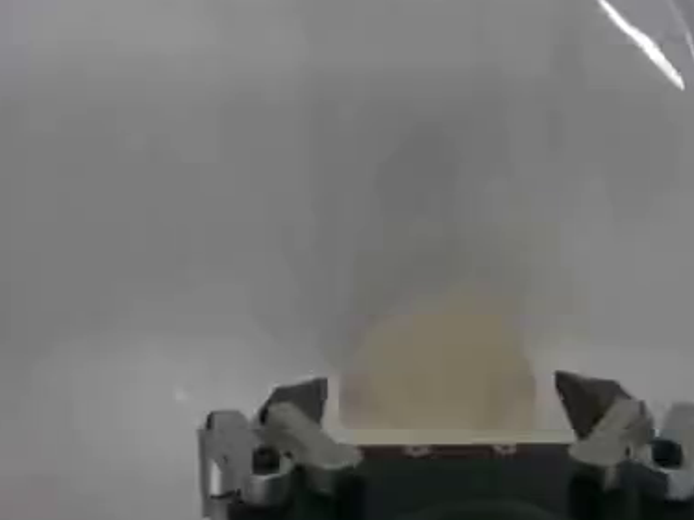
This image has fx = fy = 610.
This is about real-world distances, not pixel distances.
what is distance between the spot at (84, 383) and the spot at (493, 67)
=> About 0.19m
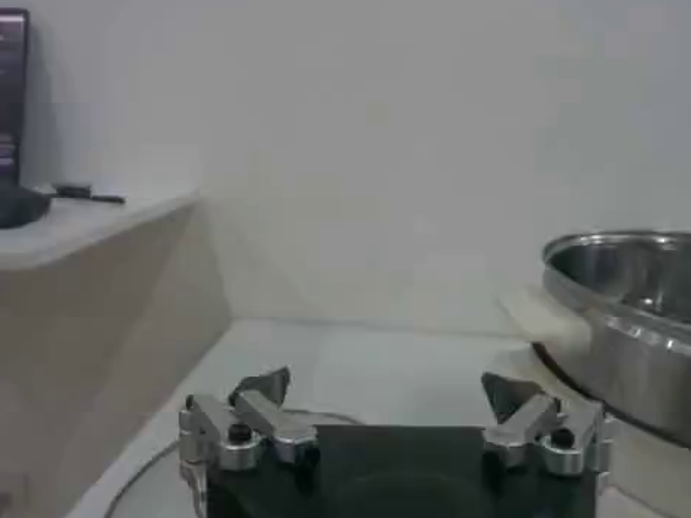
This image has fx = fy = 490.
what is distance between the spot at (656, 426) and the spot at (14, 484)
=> About 1.17m
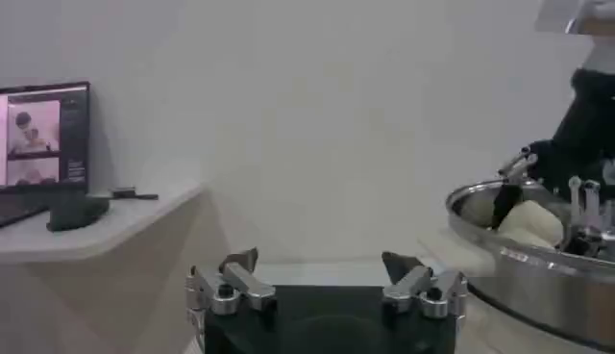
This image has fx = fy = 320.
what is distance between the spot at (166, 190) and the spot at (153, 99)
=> About 0.22m
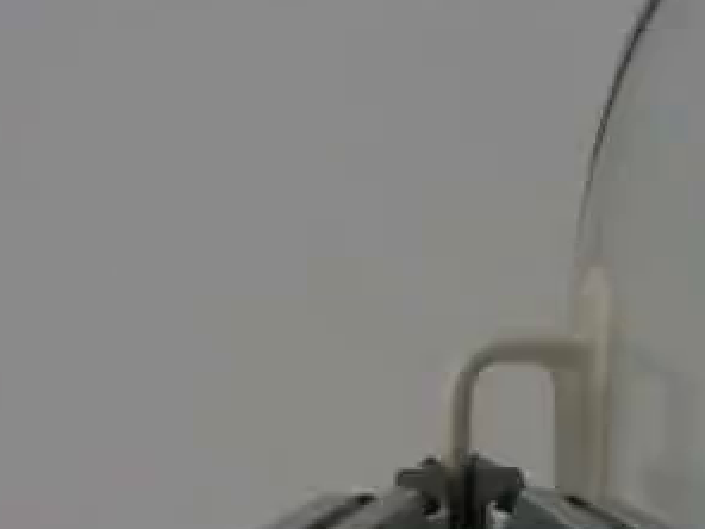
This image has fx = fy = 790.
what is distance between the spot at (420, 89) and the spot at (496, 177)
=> About 0.08m
